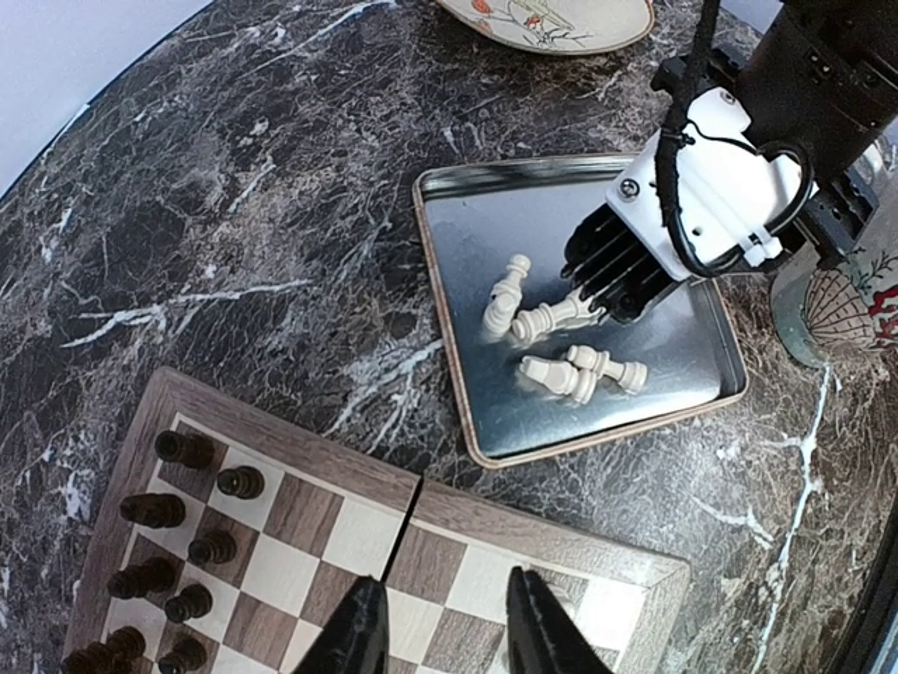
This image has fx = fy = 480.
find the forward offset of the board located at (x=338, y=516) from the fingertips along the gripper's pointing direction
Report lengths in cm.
That'd be 8.8 cm.

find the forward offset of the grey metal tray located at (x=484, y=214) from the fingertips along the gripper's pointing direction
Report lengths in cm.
That'd be 21.9 cm.

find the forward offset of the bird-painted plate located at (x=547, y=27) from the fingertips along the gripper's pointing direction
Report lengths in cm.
That'd be 33.3 cm.

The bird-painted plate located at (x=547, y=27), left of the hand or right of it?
My answer: right.

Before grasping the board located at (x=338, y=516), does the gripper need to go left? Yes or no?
yes

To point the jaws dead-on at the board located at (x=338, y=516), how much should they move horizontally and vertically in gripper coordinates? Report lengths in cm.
The alignment correction needed for the board located at (x=338, y=516) in the end effector's frame is 4.6 cm left and 6.5 cm down.

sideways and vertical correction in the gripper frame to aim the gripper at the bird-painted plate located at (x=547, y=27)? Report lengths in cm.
Move the gripper 8.4 cm right and 18.2 cm up.

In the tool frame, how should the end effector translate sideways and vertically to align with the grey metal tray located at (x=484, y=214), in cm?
In gripper coordinates, pointing the fingers straight at the grey metal tray located at (x=484, y=214) calls for a shift of 2.4 cm right and 4.2 cm up.

